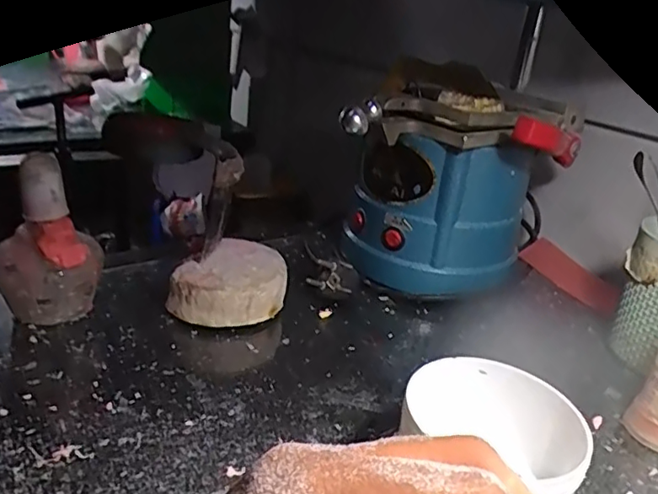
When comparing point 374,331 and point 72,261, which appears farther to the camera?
point 374,331

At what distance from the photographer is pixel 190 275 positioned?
43.5 centimetres

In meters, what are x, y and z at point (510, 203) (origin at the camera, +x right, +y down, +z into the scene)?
(0.166, -0.040, 0.522)

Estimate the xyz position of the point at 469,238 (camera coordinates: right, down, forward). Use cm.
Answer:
(12.6, -0.7, 51.1)

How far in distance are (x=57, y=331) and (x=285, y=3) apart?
0.693 metres

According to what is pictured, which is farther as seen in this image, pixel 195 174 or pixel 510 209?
pixel 195 174

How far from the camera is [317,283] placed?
1.606 ft

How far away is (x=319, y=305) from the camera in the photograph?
0.483m

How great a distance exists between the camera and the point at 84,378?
0.376 metres

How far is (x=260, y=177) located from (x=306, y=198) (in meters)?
0.101

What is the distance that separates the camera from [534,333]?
1.638 ft

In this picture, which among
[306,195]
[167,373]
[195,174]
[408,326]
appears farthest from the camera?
[306,195]

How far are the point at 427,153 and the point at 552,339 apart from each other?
0.634 ft

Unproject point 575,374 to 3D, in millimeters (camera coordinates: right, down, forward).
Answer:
(199, 103, 462)

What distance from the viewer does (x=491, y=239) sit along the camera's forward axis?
52.9cm

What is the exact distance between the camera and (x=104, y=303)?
0.464 m

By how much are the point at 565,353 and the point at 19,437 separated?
1.329 feet

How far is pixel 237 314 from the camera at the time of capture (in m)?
0.435

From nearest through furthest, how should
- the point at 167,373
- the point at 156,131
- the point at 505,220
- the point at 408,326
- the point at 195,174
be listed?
the point at 167,373
the point at 408,326
the point at 505,220
the point at 156,131
the point at 195,174

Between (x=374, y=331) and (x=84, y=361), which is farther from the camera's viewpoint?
(x=374, y=331)

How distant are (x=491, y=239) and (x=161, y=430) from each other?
1.096ft

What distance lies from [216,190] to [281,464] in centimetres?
31.0

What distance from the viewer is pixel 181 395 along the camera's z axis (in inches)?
14.51
